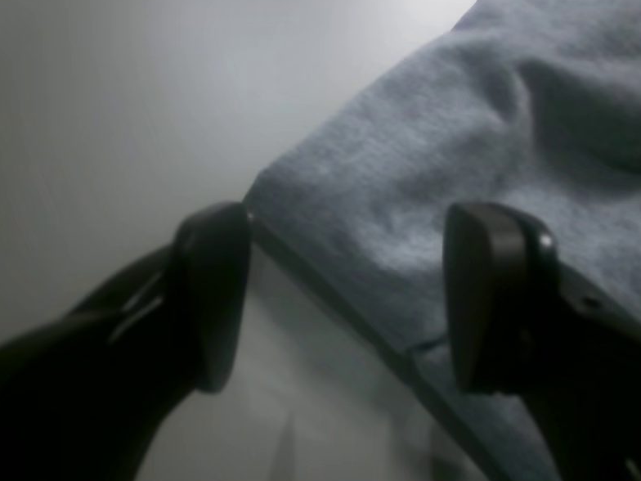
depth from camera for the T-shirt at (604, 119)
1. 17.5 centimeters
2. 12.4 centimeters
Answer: 1.
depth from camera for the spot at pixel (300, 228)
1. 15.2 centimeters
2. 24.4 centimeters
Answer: 1.
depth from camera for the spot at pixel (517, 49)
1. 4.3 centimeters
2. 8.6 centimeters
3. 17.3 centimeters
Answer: 3.
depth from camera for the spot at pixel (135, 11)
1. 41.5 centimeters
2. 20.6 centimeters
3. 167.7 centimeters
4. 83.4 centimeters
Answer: 2.
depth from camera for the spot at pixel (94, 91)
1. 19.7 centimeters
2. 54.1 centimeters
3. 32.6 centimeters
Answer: 1.
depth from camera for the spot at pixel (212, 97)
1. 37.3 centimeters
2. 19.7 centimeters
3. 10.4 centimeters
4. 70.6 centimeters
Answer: 2.
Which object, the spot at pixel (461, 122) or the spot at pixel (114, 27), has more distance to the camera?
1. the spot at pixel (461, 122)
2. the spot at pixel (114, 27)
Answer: 2.
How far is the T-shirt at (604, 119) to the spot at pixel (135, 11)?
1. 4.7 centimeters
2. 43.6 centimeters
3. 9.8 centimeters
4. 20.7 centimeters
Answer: 4.
